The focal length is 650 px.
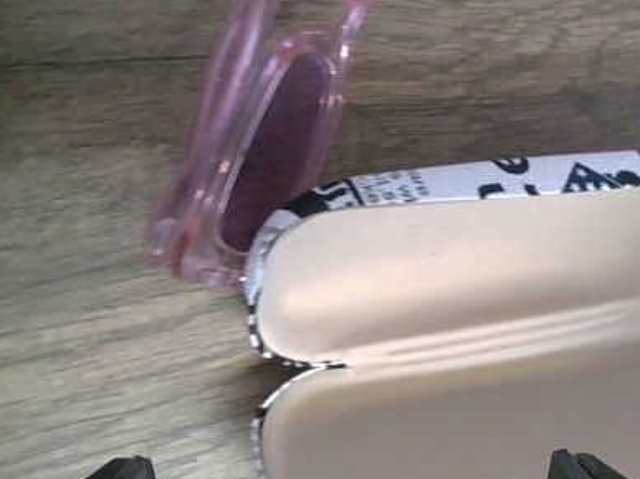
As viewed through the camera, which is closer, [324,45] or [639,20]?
[324,45]

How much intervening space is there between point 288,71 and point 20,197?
0.236ft

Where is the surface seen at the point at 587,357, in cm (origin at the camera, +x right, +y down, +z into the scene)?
(8.4, 3.7, 19.8)

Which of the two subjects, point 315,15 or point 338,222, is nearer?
point 338,222

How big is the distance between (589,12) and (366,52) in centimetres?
7.5

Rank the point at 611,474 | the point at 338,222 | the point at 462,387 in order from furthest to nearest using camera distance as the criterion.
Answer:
the point at 462,387, the point at 338,222, the point at 611,474

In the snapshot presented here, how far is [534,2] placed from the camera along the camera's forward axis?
0.633 ft

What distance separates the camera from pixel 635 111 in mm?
207

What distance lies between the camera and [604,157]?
0.514 feet

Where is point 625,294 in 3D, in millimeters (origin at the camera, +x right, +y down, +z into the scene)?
(97, 18, 200)

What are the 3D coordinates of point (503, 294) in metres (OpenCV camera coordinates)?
(0.053, 0.016, 0.184)

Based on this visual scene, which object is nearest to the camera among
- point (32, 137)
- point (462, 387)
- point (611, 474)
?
point (611, 474)

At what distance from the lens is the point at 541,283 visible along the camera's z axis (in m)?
0.185

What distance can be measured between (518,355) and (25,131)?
0.149m

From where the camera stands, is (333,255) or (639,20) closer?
(333,255)

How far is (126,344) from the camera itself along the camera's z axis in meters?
0.171

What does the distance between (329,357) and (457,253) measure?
0.045 m

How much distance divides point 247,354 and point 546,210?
0.289ft

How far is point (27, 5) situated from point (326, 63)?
72mm

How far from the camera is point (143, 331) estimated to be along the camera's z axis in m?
0.171

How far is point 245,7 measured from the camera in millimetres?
170

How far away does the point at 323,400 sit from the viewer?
174 millimetres

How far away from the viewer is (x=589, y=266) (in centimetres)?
18.5
